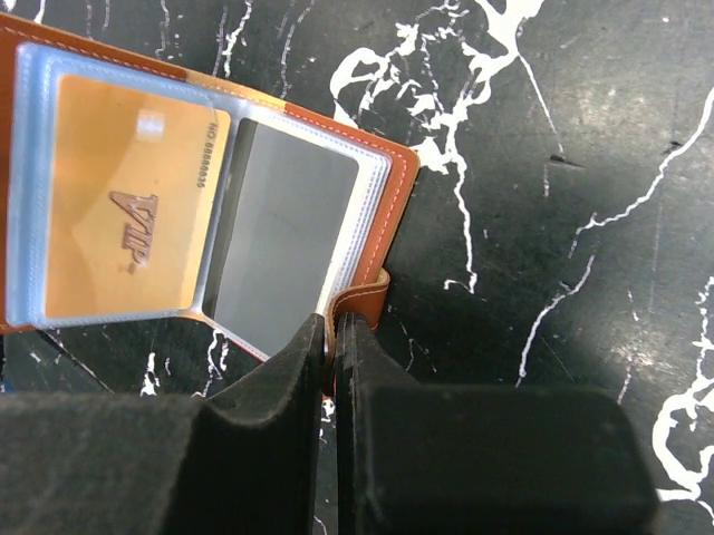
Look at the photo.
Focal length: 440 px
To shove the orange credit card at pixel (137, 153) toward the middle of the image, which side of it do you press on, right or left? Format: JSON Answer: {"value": "left"}
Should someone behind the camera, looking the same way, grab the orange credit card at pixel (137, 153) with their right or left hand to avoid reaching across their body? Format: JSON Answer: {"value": "left"}
